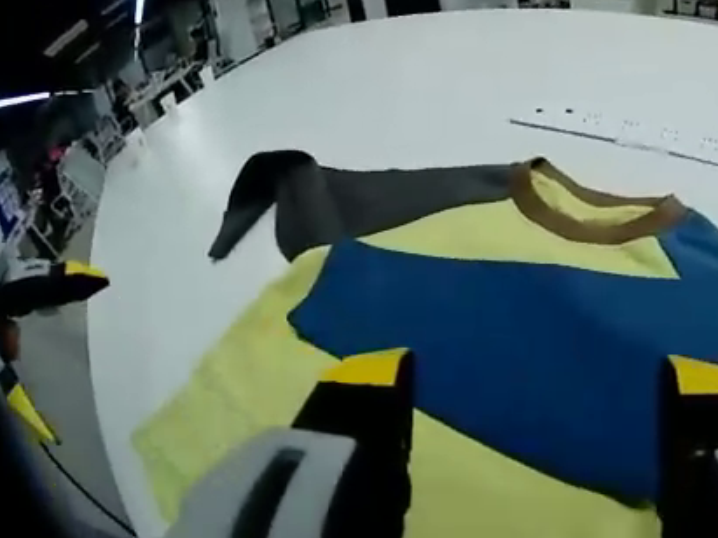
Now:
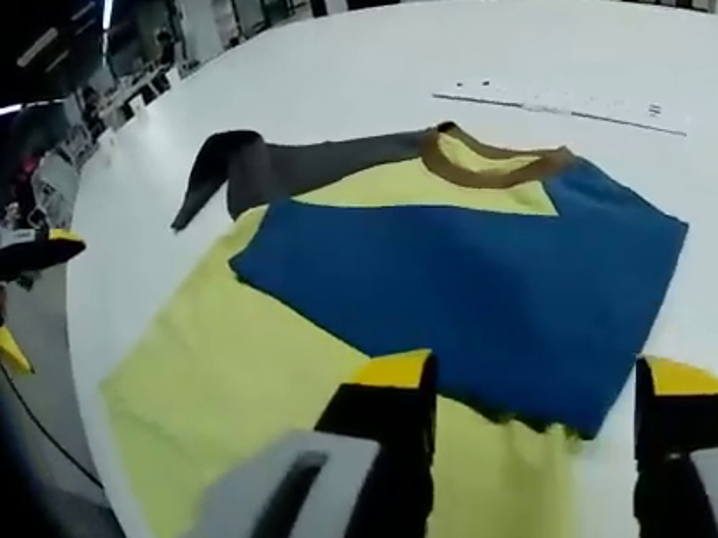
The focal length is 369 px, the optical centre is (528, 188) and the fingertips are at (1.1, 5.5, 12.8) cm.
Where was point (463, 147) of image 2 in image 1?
[562, 190]
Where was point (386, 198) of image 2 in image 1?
[479, 249]
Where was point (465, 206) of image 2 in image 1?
[577, 266]
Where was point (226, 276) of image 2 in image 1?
[283, 332]
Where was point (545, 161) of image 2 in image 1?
[658, 213]
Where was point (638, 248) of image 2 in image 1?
out of view
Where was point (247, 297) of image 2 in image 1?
[309, 357]
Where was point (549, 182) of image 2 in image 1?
[664, 238]
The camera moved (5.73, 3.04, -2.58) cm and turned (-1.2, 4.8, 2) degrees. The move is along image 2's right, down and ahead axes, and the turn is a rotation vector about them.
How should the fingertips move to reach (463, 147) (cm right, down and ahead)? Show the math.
Match in image 1: (562, 190)
Lens distortion: small
Without the rotation = (562, 190) rotated by (1.2, -4.8, -2) degrees = (531, 182)
Parallax in x = 531 - 463 = 68 px
Pixels from centre = 531 - 528 = 3 px
Depth = (focal length * move right - pixels from centre * move ahead) / parallax = (369 * 5.73 - 3 * (-2.58)) / 68 = (2114.37 - (-7.74)) / 68 = 2122.11 / 68 = 31.2 cm
Right of the camera = (x - centre x) * depth / focal length = (463 - 528) * 31.2 / 369 = -5.5 cm
Down from the camera = (y - centre y) * depth / focal length = (147 - 188) * 31.2 / 369 = -3.5 cm
Offset = (right, down, depth) - fingertips = (-5.5, -3.5, 31.2) - (1.1, 5.5, 12.8) = (-6.6, -9.0, 18.4) cm
Would the fingertips close on that exact spot? no
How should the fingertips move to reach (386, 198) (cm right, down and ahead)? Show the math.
Match in image 1: (479, 249)
Lens distortion: too large to triangulate
Estimated depth: about 27.2 cm
Right of the camera: about -11.0 cm
Down from the camera: about 0.7 cm
Offset = (right, down, depth) - fingertips = (-11.0, 0.7, 27.2) - (1.1, 5.5, 12.8) = (-12.1, -4.8, 14.4) cm
Would the fingertips close on that exact spot? no
